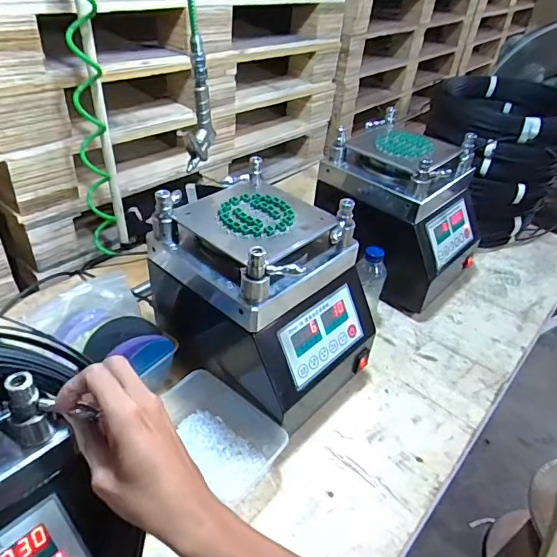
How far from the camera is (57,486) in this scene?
0.401 meters

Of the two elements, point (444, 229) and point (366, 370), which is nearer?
point (366, 370)

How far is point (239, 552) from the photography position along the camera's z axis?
0.323 meters

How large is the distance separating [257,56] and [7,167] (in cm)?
66.9

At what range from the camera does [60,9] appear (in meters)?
0.775

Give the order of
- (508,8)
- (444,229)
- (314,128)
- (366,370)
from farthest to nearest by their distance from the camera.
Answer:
1. (508,8)
2. (314,128)
3. (444,229)
4. (366,370)

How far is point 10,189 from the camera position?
84.9cm

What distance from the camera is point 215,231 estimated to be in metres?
0.591

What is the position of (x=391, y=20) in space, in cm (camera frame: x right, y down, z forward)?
(41.3, -93.9, 165.4)

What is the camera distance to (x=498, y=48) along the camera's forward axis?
2144 mm

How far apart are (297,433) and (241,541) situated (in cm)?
33.9

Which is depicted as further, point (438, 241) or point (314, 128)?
point (314, 128)

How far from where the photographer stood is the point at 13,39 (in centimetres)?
74.7

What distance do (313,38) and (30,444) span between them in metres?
1.259

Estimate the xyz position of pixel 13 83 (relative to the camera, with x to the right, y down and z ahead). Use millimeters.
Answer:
(-455, -334, 779)

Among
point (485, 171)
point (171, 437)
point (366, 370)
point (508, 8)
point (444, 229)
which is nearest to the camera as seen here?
point (171, 437)

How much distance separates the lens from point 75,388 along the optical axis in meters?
0.346

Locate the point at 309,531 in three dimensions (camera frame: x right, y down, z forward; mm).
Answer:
(39, 319, 573)

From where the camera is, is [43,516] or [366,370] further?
[366,370]

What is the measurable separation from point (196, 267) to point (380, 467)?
1.246 ft

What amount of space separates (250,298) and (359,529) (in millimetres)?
327

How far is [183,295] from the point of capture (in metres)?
0.714

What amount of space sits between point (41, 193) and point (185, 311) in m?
0.425
